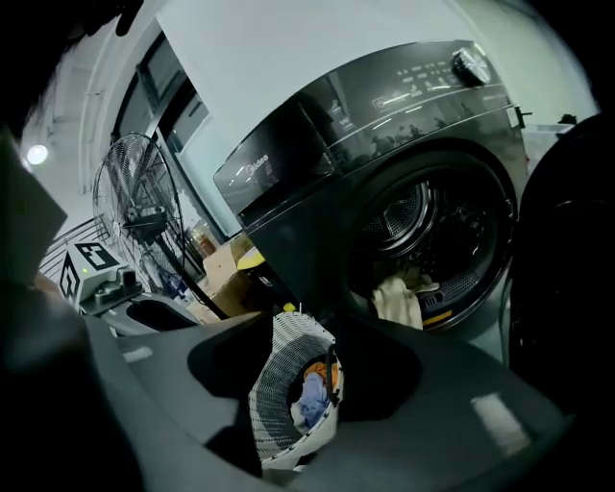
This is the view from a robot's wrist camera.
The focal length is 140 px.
**Question:** How far back is pixel (x=188, y=170) relative to pixel (x=355, y=218), as seen by the camera?
**Answer:** 114.9 cm.

**Question:** What's the depth of pixel (x=177, y=242) in this frame?
**Answer:** 180.5 cm.

**Question:** Next: pixel (x=196, y=302) or pixel (x=334, y=209), which is closer to the camera?
**Answer:** Pixel (x=334, y=209).

**Question:** camera to pixel (x=232, y=281) longer than camera to pixel (x=296, y=347)? True or false?
**Answer:** True.

